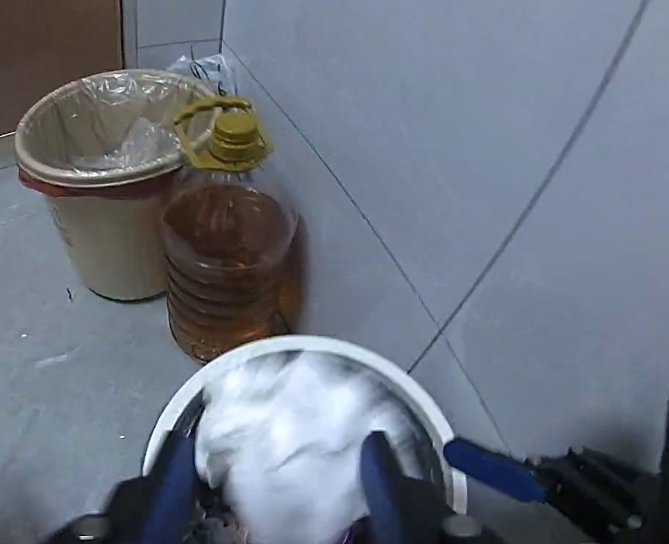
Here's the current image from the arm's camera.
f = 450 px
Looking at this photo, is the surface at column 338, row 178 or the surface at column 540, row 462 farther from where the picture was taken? surface at column 338, row 178
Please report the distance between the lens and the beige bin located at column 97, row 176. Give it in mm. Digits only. 425
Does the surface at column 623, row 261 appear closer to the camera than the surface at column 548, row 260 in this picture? yep
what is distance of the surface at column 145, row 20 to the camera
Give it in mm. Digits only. 574
